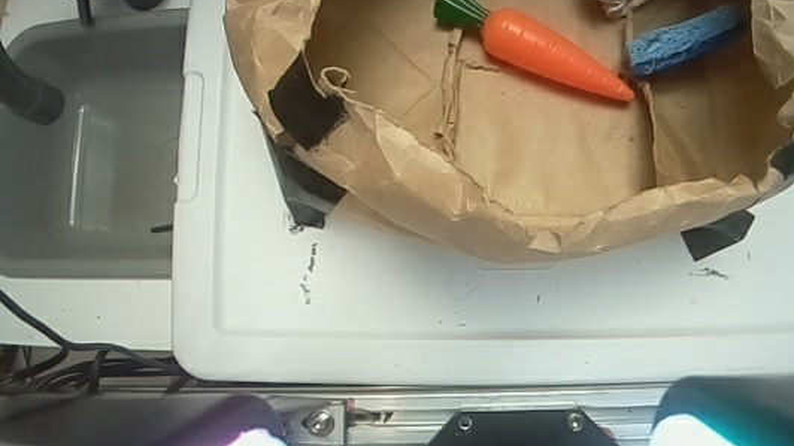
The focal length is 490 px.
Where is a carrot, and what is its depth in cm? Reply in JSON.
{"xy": [515, 39], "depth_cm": 28.2}
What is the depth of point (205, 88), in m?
0.30
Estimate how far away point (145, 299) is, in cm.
31.3
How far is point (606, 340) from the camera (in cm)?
28.7
